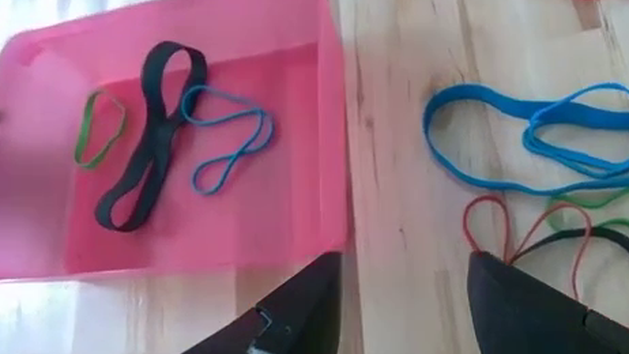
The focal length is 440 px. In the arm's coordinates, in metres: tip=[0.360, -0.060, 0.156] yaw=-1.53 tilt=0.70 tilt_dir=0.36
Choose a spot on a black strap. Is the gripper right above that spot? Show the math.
Black strap: pixel (150, 155)
Going straight down, the gripper lands at: (463, 311)
Offset right in the image ≈ -0.227 m
Offset up in the image ≈ 0.118 m
Image right, in the arm's axes = (cos(yaw), sin(yaw)) = (cos(-1.53), sin(-1.53)) = (0.041, -0.999)
Image up, in the arm's axes = (-sin(yaw), cos(yaw)) = (0.999, 0.041)
Move = offset right × image right + offset up × image up = -0.227 × (0.041, -0.999) + 0.118 × (0.999, 0.041) = (0.109, 0.232) m
New position = tip + move = (0.360, -0.060) + (0.109, 0.232) = (0.469, 0.172) m
Distance to move = √(0.109² + 0.232²) = 0.256 m
Lined up (within 0.02 m)? 0.256 ≥ 0.02, so no
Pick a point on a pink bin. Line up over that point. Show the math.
Pink bin: pixel (256, 22)
Going straight down, the gripper lands at: (463, 311)
Offset right in the image ≈ -0.131 m
Offset up in the image ≈ 0.202 m
Image right, in the arm's axes = (cos(yaw), sin(yaw)) = (cos(-1.53), sin(-1.53)) = (0.041, -0.999)
Image up, in the arm's axes = (-sin(yaw), cos(yaw)) = (0.999, 0.041)
Move = offset right × image right + offset up × image up = -0.131 × (0.041, -0.999) + 0.202 × (0.999, 0.041) = (0.196, 0.139) m
New position = tip + move = (0.360, -0.060) + (0.196, 0.139) = (0.556, 0.079) m
Distance to move = √(0.196² + 0.139²) = 0.240 m
Lined up before the move (within 0.02 m)? 0.240 ≥ 0.02, so no
